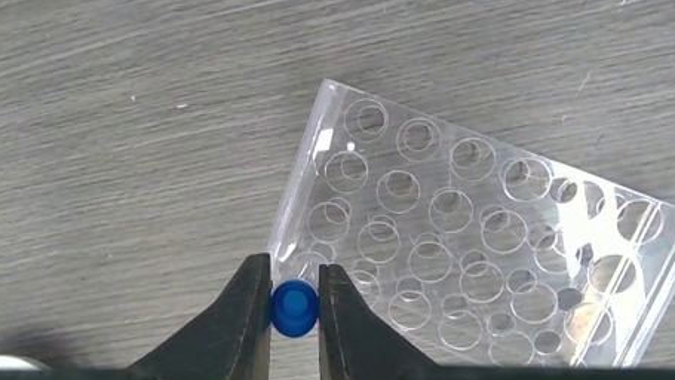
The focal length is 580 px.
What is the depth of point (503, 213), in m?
0.224
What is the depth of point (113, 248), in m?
0.256
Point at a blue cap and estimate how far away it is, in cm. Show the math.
Pixel: (294, 313)
Edges: (295, 279), (295, 337)
Apparent size = 337 - 279 = 58 px
Actual size: about 1.3 cm
Depth = focal length * actual size / apparent size = 580 * 1.3 / 58 = 13.0 cm
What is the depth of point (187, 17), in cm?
23.4
